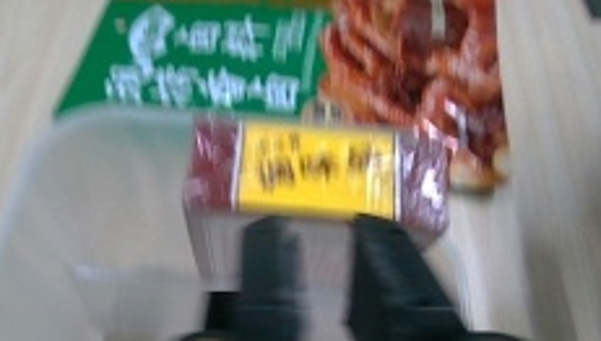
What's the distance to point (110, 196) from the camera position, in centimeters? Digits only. 20.3
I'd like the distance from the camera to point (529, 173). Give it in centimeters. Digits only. 29.3
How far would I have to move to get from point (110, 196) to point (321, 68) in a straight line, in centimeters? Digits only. 14.8
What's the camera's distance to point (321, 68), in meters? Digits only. 0.310
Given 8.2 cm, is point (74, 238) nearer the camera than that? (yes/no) no
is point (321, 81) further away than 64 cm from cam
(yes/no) no
